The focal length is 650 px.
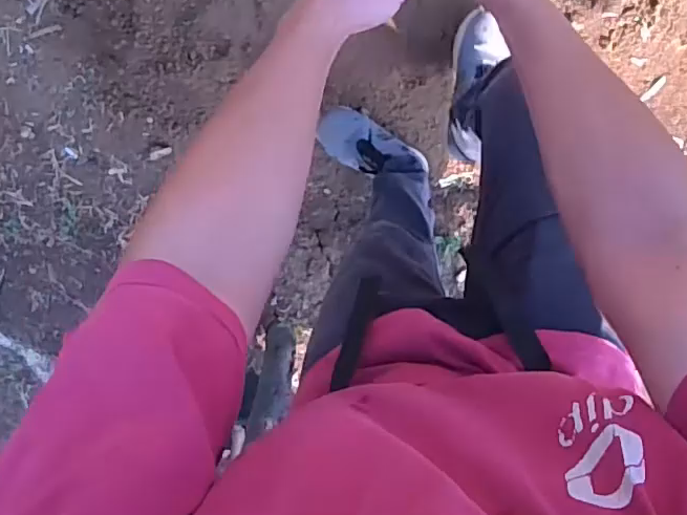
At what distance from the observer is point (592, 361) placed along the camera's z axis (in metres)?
0.516

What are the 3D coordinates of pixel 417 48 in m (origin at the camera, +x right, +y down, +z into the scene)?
(0.143, -0.390, 1.169)

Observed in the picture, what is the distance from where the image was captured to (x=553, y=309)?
0.559 metres

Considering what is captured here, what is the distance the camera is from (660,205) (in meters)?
0.322

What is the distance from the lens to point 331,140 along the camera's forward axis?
1.285 metres

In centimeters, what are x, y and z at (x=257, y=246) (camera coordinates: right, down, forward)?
(-4.9, -0.6, 37.1)

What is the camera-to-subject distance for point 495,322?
0.577 m

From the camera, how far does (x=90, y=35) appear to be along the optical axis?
117.8 centimetres

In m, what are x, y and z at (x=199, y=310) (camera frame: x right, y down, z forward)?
(-0.069, 0.026, 0.307)

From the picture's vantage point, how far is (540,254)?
594 millimetres

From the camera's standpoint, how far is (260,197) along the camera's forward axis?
0.377 m

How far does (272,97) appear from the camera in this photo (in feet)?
1.320
